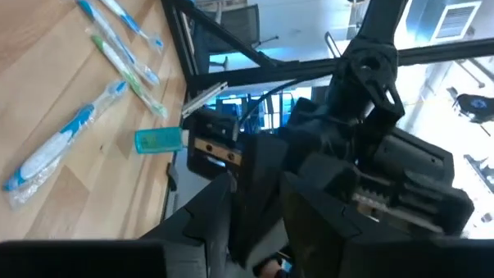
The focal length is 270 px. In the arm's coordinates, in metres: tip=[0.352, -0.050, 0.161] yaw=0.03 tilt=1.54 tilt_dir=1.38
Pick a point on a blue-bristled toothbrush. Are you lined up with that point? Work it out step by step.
Blue-bristled toothbrush: at (43, 160)
Spot straight below the gripper: left of the image
Offset right in the image ≈ 0.031 m
Offset up in the image ≈ 0.082 m
Image right, in the arm's axes = (cos(yaw), sin(yaw)) = (cos(0.03), sin(0.03)) = (1.000, 0.030)
Image up, in the arm's axes = (-sin(yaw), cos(yaw)) = (-0.030, 1.000)
Move = offset right × image right + offset up × image up = 0.031 × (1.000, 0.030) + 0.082 × (-0.030, 1.000) = (0.029, 0.083) m
Target = tip + move = (0.352, -0.050) + (0.029, 0.083) = (0.381, 0.033) m
Length of the move = √(0.029² + 0.083²) = 0.088 m
Lined up (within 0.02 m)? 0.088 ≥ 0.02, so no
